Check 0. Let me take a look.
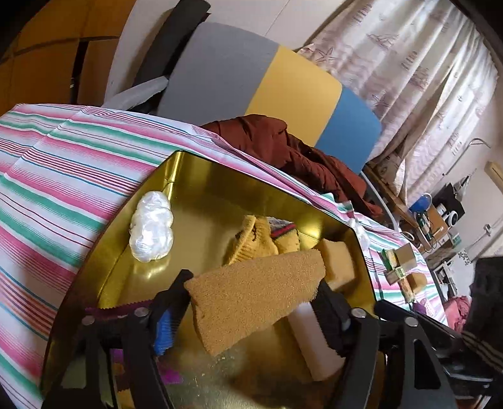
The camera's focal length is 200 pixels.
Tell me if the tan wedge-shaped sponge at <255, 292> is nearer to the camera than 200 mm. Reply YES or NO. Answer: YES
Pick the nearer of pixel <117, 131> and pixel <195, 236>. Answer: pixel <195, 236>
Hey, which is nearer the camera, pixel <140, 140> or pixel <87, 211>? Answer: pixel <87, 211>
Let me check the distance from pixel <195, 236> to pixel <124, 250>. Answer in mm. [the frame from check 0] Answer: 78
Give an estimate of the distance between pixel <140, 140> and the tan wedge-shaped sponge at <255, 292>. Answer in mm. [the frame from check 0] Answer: 309
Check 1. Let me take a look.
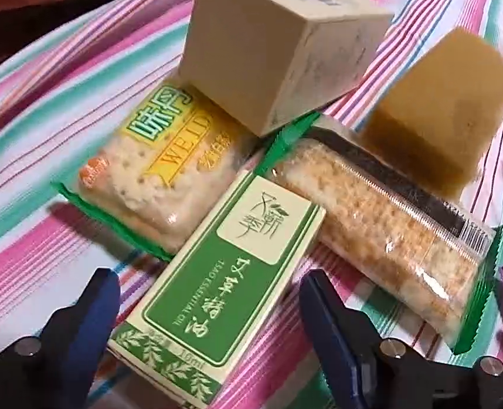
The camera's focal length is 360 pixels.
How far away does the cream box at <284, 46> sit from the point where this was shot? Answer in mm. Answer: 111
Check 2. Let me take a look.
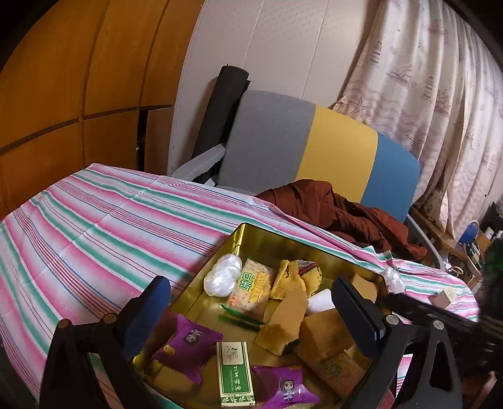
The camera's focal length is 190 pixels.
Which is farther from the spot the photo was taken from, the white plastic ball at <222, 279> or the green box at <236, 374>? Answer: white plastic ball
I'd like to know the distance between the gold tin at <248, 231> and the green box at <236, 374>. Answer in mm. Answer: 226
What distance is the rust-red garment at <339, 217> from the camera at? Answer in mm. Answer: 534
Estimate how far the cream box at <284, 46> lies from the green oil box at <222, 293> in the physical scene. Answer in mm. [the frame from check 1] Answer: 79
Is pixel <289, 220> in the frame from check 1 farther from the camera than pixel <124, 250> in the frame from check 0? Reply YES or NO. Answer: NO
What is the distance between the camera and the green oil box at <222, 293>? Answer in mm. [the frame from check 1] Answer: 93
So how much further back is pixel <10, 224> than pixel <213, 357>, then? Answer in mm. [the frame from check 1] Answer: 41
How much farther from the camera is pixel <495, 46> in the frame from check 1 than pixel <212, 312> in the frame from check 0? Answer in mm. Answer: 174
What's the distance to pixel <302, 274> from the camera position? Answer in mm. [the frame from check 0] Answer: 93
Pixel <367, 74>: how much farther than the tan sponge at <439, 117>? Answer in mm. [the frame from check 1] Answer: 73
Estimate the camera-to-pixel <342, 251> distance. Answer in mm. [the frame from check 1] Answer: 125
